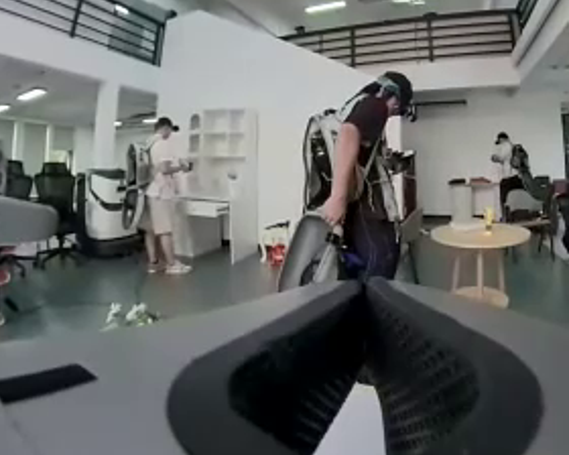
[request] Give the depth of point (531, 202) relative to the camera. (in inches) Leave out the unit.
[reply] 126.7
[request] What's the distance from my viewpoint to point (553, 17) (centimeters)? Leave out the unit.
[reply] 187.8
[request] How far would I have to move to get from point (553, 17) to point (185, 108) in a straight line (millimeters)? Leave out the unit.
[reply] 5219
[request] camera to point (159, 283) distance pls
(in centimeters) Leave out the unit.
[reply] 342.6
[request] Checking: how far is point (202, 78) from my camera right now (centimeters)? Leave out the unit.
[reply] 450.3
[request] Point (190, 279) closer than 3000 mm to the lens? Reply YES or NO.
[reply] NO
